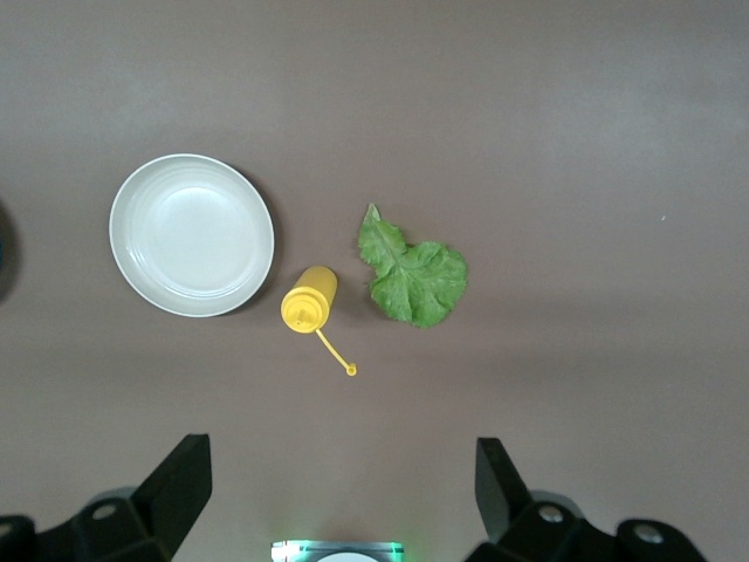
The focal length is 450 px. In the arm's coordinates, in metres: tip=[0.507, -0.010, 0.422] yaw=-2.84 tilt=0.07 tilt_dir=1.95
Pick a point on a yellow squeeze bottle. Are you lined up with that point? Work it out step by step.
Yellow squeeze bottle: pixel (306, 307)
Going straight down, the gripper lands at: (363, 268)
Offset right in the picture ≈ -0.053 m
Offset up in the picture ≈ -0.014 m
Picture right, in the arm's axes = (cos(yaw), sin(yaw)) = (cos(-2.84), sin(-2.84)) = (-0.955, -0.297)
Picture up, in the arm's axes = (-sin(yaw), cos(yaw)) = (0.297, -0.955)
Move = offset right * picture right + offset up * picture up = -0.053 * (-0.955, -0.297) + (-0.014) * (0.297, -0.955) = (0.046, 0.029) m
New position = tip + move = (0.507, -0.010) + (0.046, 0.029) = (0.553, 0.019) m
Length of the move = sqrt(0.046^2 + 0.029^2) = 0.054 m
Lined up (within 0.02 m)? 0.054 >= 0.02, so no
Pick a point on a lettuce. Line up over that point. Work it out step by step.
Lettuce: pixel (417, 286)
Going straight down, the gripper lands at: (363, 268)
Offset right in the picture ≈ 0.067 m
Offset up in the picture ≈ -0.022 m
Picture right, in the arm's axes = (cos(yaw), sin(yaw)) = (cos(-2.84), sin(-2.84)) = (-0.955, -0.297)
Picture up, in the arm's axes = (-sin(yaw), cos(yaw)) = (0.297, -0.955)
Move = offset right * picture right + offset up * picture up = 0.067 * (-0.955, -0.297) + (-0.022) * (0.297, -0.955) = (-0.071, 0.001) m
New position = tip + move = (0.507, -0.010) + (-0.071, 0.001) = (0.436, -0.009) m
Length of the move = sqrt((-0.071)^2 + 0.001^2) = 0.071 m
Lined up already (within 0.02 m)? 0.071 >= 0.02, so no
